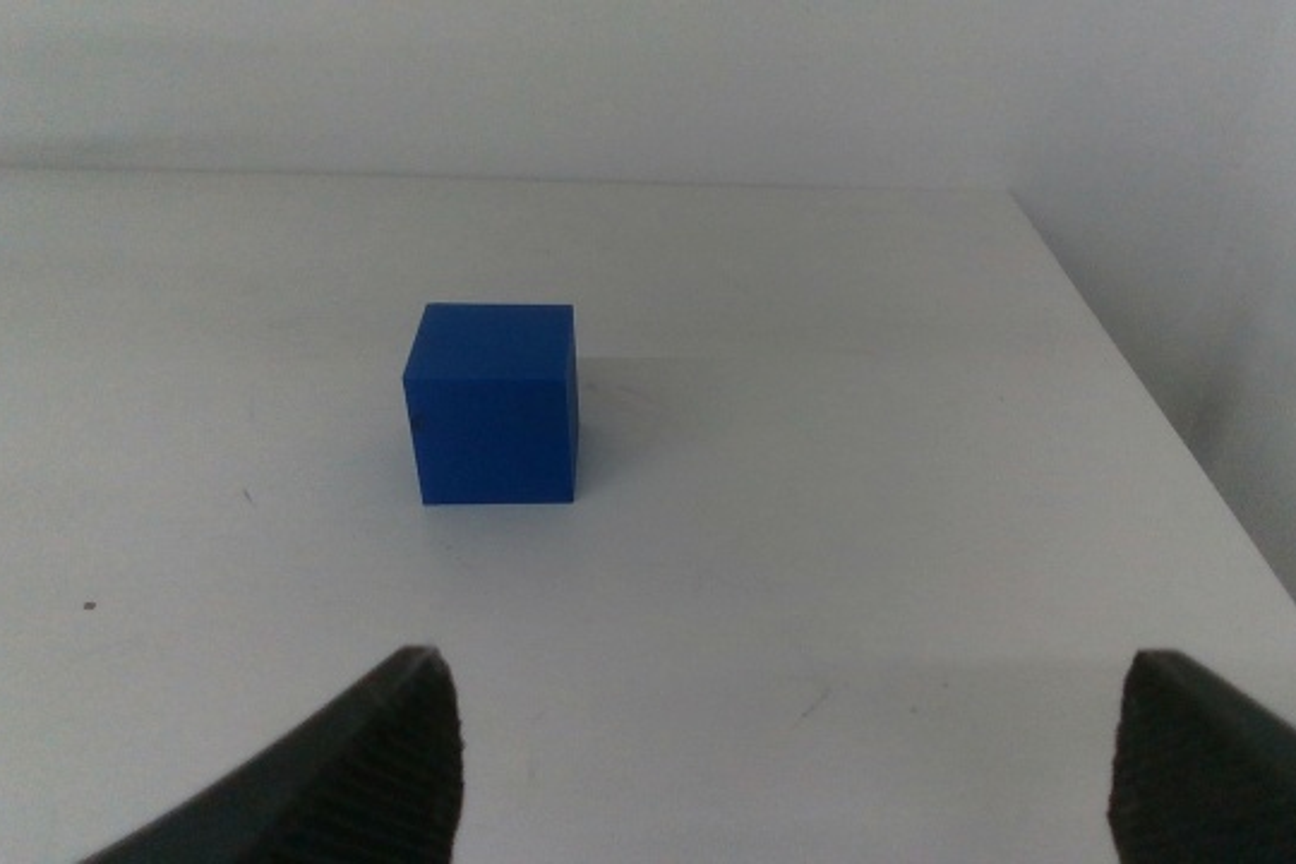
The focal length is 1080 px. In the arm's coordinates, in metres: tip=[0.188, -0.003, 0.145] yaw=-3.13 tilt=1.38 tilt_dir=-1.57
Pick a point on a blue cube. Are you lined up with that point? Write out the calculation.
Blue cube: at (490, 402)
Spot straight below the gripper: below the image
Gap right in the image ≈ -0.083 m
Gap up in the image ≈ 0.225 m
Image right, in the arm's axes = (cos(yaw), sin(yaw)) = (cos(-3.13), sin(-3.13)) = (-1.000, -0.012)
Image up, in the arm's axes = (-sin(yaw), cos(yaw)) = (0.012, -1.000)
Move = gap right · image right + gap up · image up = -0.083 · (-1.000, -0.012) + 0.225 · (0.012, -1.000) = (0.086, -0.224) m
New position = tip + move = (0.188, -0.003) + (0.086, -0.224) = (0.274, -0.227) m
Length of the move = √(0.086² + (-0.224)²) = 0.240 m
Lined up (within 0.02 m)? 0.240 ≥ 0.02, so no
